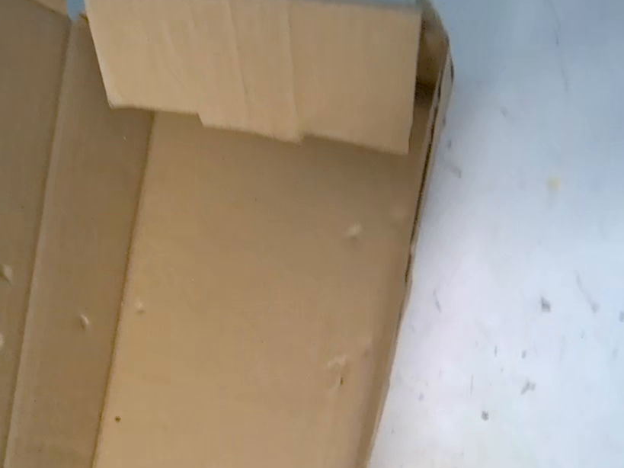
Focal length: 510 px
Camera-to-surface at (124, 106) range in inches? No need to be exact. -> Somewhere near 11 inches.
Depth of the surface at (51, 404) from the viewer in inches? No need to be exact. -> Looks like 10 inches.
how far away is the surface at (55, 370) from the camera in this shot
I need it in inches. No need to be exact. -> The depth is 10 inches.
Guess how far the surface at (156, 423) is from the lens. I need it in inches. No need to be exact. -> It's 11 inches away.
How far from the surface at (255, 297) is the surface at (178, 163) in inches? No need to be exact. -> Around 3 inches.
